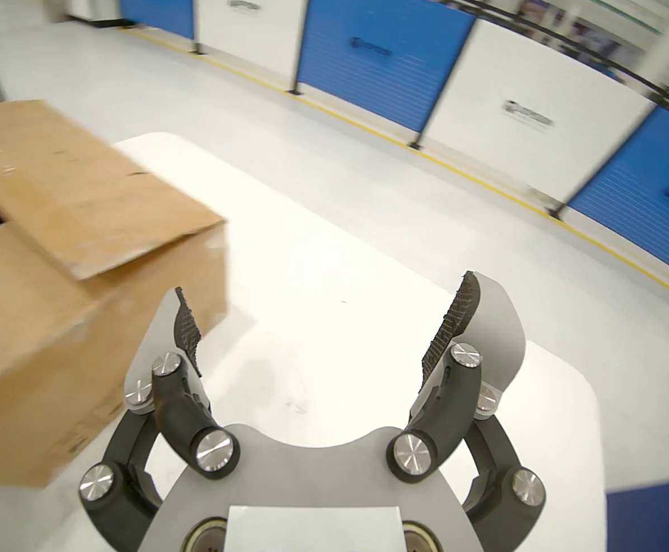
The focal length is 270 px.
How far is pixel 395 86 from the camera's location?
232.3 cm

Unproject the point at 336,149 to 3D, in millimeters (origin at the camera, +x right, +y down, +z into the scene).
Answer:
(-17, -978, 2103)

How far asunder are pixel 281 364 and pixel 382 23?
110.75 inches

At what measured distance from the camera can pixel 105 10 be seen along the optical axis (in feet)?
8.423

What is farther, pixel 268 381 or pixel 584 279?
pixel 584 279

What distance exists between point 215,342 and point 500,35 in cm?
272.2

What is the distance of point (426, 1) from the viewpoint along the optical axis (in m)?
1.886

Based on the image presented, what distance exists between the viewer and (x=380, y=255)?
50.1cm

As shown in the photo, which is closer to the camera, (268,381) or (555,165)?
(268,381)

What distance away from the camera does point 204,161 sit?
549 mm

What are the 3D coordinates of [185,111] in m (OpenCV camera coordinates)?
(-1.127, -1.219, 1.907)

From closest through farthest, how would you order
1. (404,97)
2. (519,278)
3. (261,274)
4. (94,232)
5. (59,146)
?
(94,232)
(59,146)
(261,274)
(519,278)
(404,97)

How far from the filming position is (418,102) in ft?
7.617

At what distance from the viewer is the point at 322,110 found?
2543 mm

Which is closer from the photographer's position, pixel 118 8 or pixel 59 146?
pixel 59 146

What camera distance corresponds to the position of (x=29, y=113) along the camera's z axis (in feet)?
0.868

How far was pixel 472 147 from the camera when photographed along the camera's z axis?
2.354 metres

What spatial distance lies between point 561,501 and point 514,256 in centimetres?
178.9

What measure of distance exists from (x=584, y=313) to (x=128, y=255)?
2222 millimetres

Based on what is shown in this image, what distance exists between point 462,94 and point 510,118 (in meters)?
0.433

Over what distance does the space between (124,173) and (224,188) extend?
0.928 ft

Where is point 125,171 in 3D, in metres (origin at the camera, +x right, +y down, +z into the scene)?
(-0.201, -0.098, 0.241)

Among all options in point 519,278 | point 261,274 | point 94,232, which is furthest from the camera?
point 519,278
